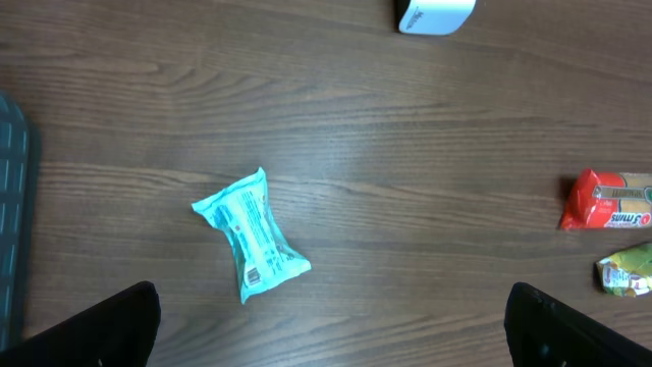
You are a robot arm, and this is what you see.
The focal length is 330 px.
fingertip approach distance the green packet at (236, 210): 23.2 cm
the green packet at (236, 210) sideways distance from gripper: left 9.5 cm
